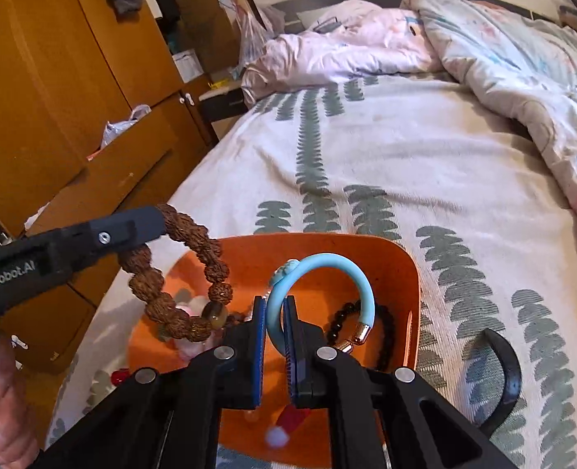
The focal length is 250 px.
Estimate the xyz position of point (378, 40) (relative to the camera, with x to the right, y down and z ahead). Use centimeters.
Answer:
(33.0, -68.7, 66.8)

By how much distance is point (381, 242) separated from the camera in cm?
16.4

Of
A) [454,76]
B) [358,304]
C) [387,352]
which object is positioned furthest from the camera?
[454,76]

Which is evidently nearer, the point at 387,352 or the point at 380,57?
the point at 387,352

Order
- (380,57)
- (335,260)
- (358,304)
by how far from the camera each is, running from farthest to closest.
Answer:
(380,57)
(358,304)
(335,260)

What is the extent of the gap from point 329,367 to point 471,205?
267 mm

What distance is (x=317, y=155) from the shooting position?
1.360 feet

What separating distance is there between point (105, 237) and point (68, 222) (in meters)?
0.829

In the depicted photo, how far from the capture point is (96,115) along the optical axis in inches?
32.05

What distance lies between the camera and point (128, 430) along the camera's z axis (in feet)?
0.128

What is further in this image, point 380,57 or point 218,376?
point 380,57

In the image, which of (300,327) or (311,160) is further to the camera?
(311,160)

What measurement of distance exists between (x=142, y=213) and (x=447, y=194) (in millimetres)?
300

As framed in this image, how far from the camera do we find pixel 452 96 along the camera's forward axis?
46.9 cm

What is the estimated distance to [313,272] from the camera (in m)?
0.215

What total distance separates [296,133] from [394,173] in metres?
0.256

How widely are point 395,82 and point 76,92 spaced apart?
1231mm

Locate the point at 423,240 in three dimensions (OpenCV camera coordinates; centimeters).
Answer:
(13.2, 0.5, 22.4)

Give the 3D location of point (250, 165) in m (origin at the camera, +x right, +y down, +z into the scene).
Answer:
(-0.066, -0.123, 0.437)

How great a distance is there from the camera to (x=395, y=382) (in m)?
0.063

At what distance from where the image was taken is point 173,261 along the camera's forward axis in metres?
0.311

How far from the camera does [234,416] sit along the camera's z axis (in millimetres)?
157

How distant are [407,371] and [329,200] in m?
0.262
